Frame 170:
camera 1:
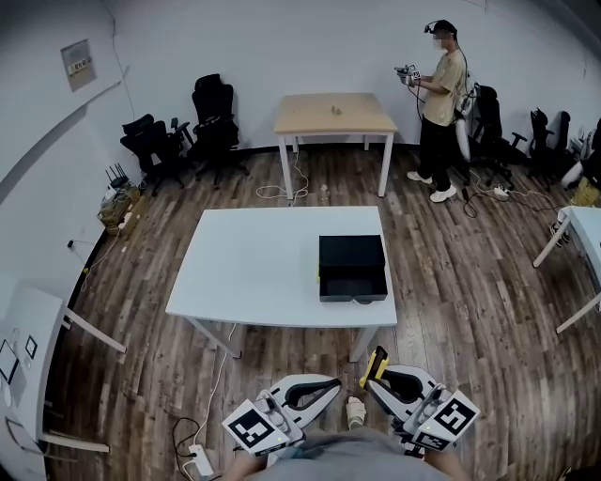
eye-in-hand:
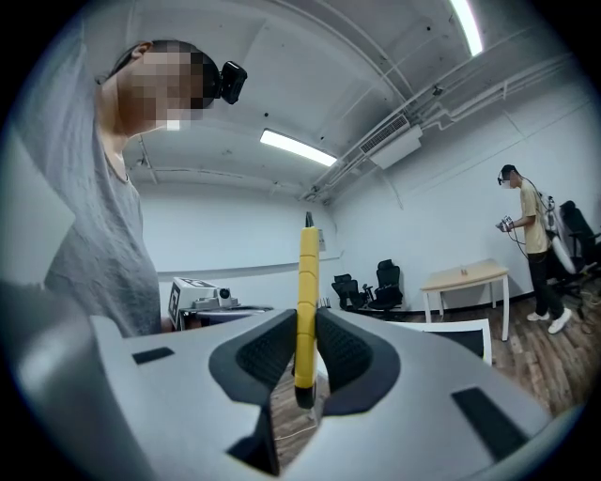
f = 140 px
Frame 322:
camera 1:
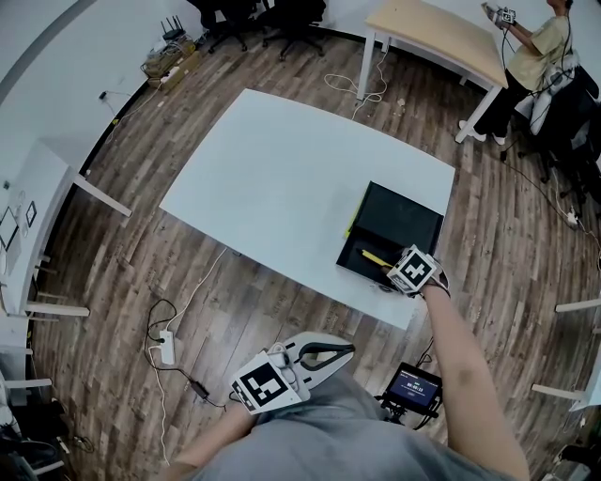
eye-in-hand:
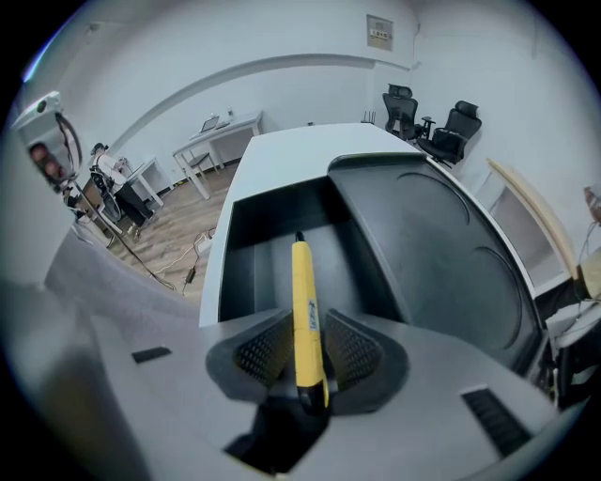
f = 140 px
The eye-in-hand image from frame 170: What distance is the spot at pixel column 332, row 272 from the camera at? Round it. The spot at pixel column 332, row 272 sits about 3.3 meters away.
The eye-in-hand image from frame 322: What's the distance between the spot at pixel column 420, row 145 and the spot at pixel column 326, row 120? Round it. ~1.5 meters
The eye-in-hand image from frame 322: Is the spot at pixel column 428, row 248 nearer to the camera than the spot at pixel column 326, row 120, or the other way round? The spot at pixel column 428, row 248 is closer to the camera.
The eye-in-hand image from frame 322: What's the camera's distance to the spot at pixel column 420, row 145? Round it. It's roughly 1.3 meters from the lens.
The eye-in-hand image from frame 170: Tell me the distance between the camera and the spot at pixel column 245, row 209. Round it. Looks like 2.6 meters.
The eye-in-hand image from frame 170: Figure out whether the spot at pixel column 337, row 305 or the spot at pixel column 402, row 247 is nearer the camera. The spot at pixel column 402, row 247 sits closer.
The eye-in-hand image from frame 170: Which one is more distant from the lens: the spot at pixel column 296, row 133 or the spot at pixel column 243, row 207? The spot at pixel column 243, row 207 sits farther back.
